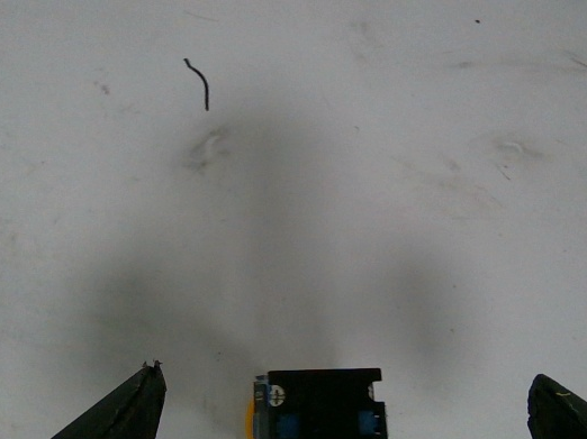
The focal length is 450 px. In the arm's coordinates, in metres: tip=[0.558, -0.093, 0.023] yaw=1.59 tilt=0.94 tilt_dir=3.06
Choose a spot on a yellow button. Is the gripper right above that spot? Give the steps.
Yellow button: pixel (322, 428)
Spot straight below the gripper: (320, 384)
Offset right in the image ≈ 0.000 m
Offset up in the image ≈ -0.011 m
Image right, in the arm's axes = (cos(yaw), sin(yaw)) = (cos(1.59), sin(1.59)) = (-0.019, 1.000)
Image up, in the arm's axes = (-sin(yaw), cos(yaw)) = (-1.000, -0.019)
Move = offset right * image right + offset up * image up = 0.000 * (-0.019, 1.000) + (-0.011) * (-1.000, -0.019) = (0.011, 0.000) m
Goal = tip + move = (0.558, -0.093) + (0.011, 0.000) = (0.569, -0.093) m
Distance to move = sqrt(0.011^2 + 0.000^2) = 0.011 m
Lined up (within 0.02 m)? 0.011 < 0.02, so yes
